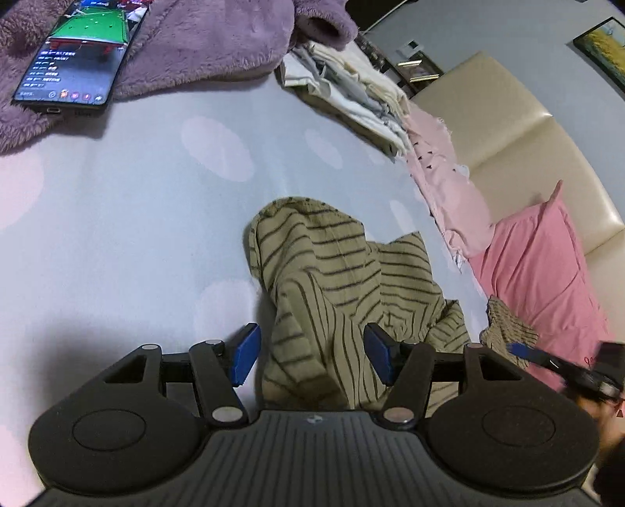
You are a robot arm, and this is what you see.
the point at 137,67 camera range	5.8 inches
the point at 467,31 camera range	41.3 inches
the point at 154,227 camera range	5.3 inches
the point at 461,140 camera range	37.4 inches
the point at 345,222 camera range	7.7 inches
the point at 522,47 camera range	32.5 inches
